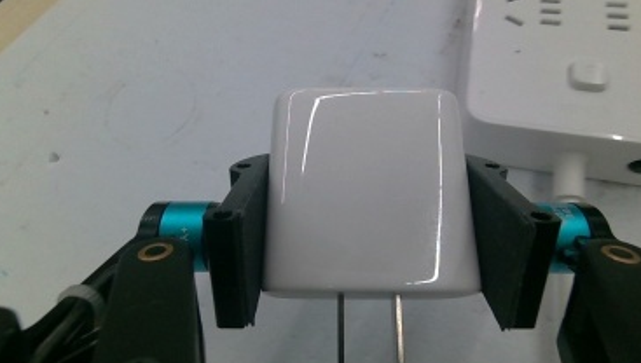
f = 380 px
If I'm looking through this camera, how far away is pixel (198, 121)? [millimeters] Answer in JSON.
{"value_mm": 194}
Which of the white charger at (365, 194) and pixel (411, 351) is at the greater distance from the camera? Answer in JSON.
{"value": "pixel (411, 351)"}
